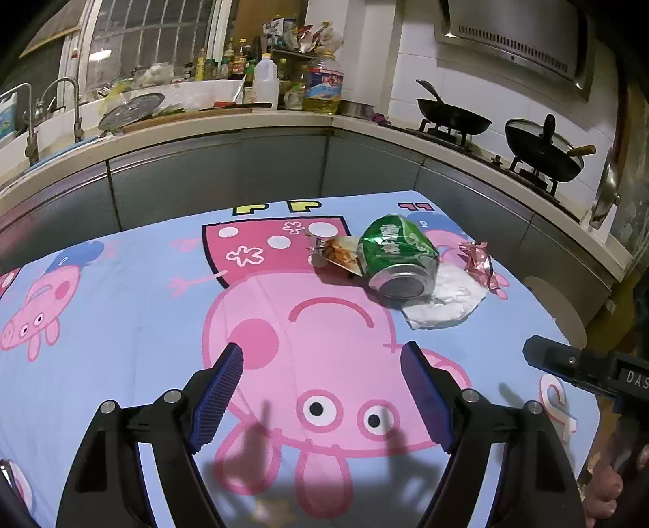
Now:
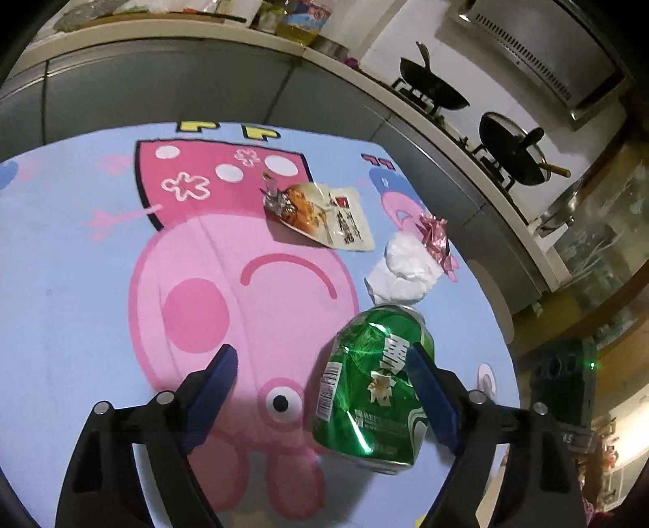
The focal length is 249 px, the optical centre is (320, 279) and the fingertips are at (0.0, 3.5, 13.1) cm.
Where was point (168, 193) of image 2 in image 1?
[231, 262]
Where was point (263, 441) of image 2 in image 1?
[298, 440]
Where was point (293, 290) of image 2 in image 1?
[334, 323]
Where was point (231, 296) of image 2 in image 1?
[280, 330]
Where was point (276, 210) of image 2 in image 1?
[317, 263]
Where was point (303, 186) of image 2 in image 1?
[340, 239]
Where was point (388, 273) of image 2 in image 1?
[425, 301]
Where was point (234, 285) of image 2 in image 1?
[283, 322]
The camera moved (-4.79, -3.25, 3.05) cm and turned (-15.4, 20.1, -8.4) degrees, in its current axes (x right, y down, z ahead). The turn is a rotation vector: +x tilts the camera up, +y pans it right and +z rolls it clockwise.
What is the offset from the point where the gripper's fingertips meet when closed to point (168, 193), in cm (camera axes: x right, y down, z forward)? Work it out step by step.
In image 1: (231, 262)
Lens distortion: too large to triangulate
Depth by eye ≈ 16.8 cm
Right of the camera ≈ -12.5 cm
Down from the camera ≈ -7.0 cm
Offset = (right, down, depth) − fingertips = (-12.5, -7.0, 16.8) − (0.0, 3.5, 13.1) = (-12.5, -10.5, 3.7) cm
Would closing now pinch that exact spot? no
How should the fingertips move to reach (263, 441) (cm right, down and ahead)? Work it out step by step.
In image 1: (298, 440)
Lens distortion: noticeable, but triangulation still works here
With the camera's turn undone = (298, 440) rotated by (15.4, -20.1, 8.4) degrees = (193, 358)
Disparity in y = 358 − 441 = -83 px
Pixels from centre = 358 − 279 = 79 px
Depth = (focal length × move down − pixels from centre × move ahead) ÷ disparity = (249 × (-3.25) − 79 × 3.05) ÷ (-83) = (-809.25 − 240.95) ÷ (-83) = -1050.2 ÷ (-83) = 12.7 cm
Right of the camera ≈ -3.5 cm
Down from the camera ≈ 9.9 cm
Offset = (right, down, depth) − fingertips = (-3.5, 9.9, 12.7) − (0.0, 3.5, 13.1) = (-3.5, 6.4, -0.4) cm
Would closing now pinch that exact spot? no
